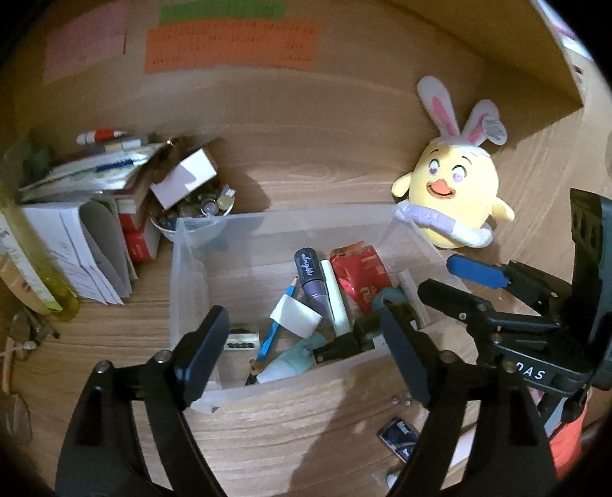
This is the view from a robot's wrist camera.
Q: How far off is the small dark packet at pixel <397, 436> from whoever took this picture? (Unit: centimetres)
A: Roughly 14.5 centimetres
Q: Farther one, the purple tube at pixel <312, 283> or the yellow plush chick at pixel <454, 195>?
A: The yellow plush chick
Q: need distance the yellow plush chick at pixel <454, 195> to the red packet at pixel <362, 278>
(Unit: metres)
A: Roughly 0.187 metres
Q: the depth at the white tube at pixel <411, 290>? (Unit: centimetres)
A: Roughly 23.4 centimetres
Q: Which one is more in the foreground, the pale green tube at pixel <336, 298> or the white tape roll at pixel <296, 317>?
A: The white tape roll
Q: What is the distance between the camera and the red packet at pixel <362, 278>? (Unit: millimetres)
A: Roughly 255 millimetres
